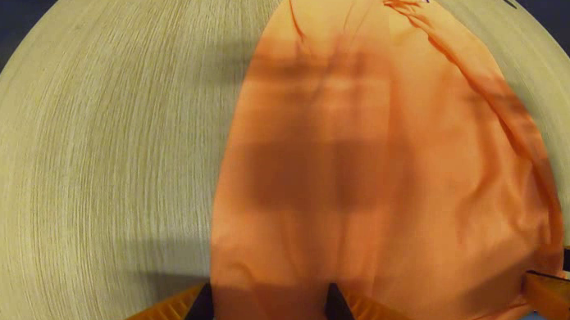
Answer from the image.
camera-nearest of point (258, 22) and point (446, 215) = point (446, 215)
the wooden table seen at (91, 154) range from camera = 16 cm
